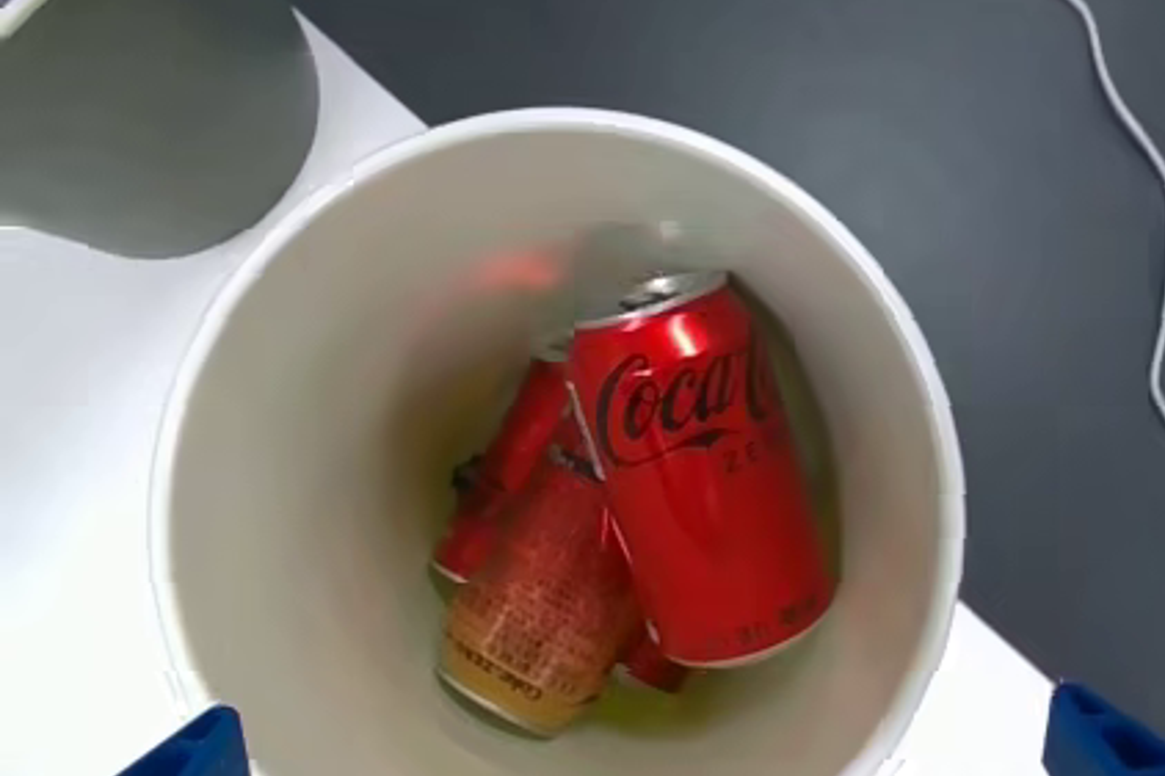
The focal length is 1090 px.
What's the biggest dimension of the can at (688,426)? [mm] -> about 122 millimeters
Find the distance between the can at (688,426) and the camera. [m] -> about 0.329 meters
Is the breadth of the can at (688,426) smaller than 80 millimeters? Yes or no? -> yes
